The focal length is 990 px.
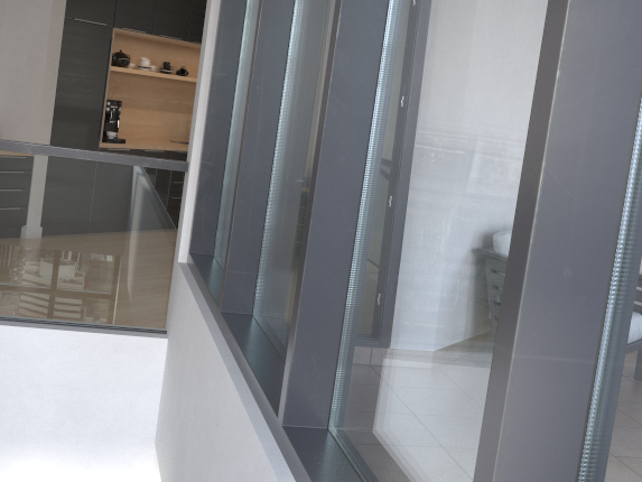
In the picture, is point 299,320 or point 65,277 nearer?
point 299,320

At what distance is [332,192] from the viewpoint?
2.52 meters

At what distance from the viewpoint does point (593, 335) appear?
53.5 inches

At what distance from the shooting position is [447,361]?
6.19 feet

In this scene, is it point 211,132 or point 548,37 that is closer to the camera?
point 548,37

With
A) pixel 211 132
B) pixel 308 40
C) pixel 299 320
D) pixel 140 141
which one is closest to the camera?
pixel 299 320

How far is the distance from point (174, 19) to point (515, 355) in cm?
861

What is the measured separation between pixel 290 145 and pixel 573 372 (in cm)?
221

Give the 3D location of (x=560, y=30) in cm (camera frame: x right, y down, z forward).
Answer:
(31, -27, 129)

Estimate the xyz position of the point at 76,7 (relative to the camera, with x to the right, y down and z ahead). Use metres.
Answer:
(-2.10, -2.01, 8.38)

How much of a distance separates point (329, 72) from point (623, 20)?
1.25m

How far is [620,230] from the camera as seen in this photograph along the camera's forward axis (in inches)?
52.8

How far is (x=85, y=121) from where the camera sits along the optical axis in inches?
344

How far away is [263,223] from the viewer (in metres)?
3.76

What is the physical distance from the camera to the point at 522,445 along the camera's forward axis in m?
1.36

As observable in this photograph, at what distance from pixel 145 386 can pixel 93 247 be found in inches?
29.7

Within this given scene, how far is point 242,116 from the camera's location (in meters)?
4.59

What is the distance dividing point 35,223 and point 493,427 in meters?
3.93

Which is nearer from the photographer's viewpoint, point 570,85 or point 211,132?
point 570,85

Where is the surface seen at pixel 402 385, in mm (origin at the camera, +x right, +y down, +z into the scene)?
(171, 301, 2113)

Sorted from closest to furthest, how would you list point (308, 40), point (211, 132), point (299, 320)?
point (299, 320) → point (308, 40) → point (211, 132)

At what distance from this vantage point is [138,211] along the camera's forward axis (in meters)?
5.03

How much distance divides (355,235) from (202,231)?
2.50 metres
